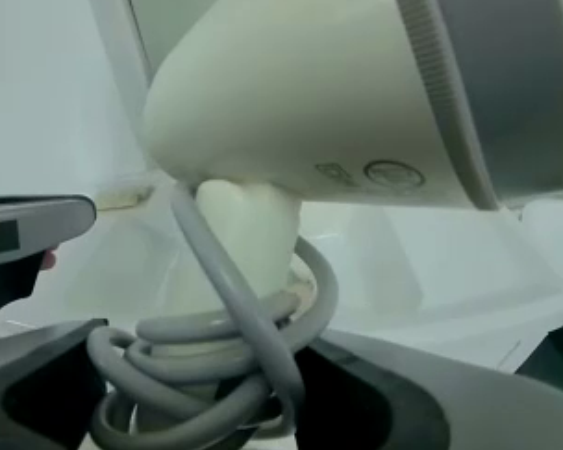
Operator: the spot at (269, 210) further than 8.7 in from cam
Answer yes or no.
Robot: No
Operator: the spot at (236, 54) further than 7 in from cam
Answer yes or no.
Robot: No
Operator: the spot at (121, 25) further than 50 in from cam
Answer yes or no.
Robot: No
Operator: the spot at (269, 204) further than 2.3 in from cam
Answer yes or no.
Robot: Yes
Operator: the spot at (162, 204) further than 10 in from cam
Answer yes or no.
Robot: Yes
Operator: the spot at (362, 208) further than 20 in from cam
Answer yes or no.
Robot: Yes
